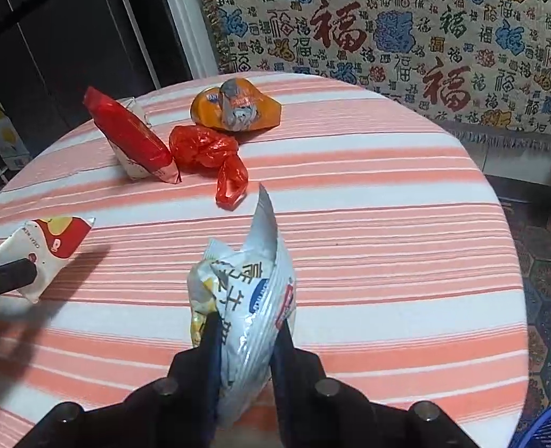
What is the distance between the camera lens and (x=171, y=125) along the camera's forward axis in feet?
1.316

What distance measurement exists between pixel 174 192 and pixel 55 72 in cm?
85.8

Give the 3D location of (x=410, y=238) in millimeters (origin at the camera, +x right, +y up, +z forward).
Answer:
(99, -10, 228)

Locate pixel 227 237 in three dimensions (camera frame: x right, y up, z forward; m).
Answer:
(-0.037, -0.010, 0.253)

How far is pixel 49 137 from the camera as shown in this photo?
3.284 feet

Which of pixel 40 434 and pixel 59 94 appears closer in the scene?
pixel 40 434

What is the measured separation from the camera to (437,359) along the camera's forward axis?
0.165 meters

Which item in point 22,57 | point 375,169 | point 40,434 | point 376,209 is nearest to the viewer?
point 40,434

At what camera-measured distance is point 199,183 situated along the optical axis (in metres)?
0.304

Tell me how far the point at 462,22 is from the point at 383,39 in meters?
0.179

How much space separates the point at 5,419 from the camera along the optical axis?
0.154 metres

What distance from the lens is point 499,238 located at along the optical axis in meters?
0.213

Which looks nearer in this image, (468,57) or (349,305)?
(349,305)

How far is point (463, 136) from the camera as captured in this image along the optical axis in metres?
0.693

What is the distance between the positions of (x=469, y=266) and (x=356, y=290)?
0.086 m

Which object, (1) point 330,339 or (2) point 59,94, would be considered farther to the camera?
(2) point 59,94

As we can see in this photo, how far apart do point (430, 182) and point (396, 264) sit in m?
0.097

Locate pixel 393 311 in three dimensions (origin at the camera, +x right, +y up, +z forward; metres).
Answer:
(0.074, -0.054, 0.192)

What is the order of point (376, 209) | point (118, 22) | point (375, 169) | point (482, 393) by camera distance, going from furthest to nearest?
point (118, 22) > point (375, 169) > point (376, 209) > point (482, 393)

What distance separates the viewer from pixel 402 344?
0.578ft

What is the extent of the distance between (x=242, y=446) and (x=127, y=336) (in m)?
0.110

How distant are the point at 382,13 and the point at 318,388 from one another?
2.236 feet

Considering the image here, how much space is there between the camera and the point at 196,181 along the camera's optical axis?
308mm
